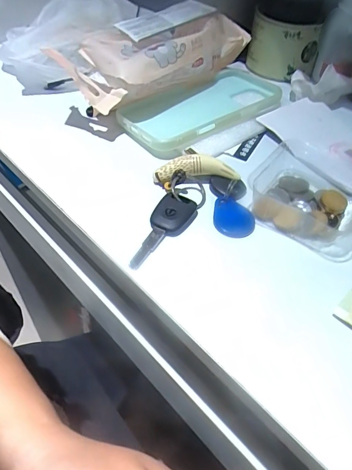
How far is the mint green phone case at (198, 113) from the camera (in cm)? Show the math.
Edges: (132, 139), (277, 85)
True span ≈ 15.5 cm
Span in pixels = √((277 - 132)² + (139 - 85)²) = 155 px
Focal length ≈ 370 px
Distance from the camera = focal length × true span / span in pixels = 370 × 15.5 / 155 = 37.0 cm
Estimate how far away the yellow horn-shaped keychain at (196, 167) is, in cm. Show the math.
Edges: (153, 180), (239, 175)
True span ≈ 7.0 cm
Span in pixels = √((239 - 153)² + (180 - 175)²) = 86 px
Distance from the camera = focal length × true span / span in pixels = 370 × 7.0 / 86 = 30.1 cm
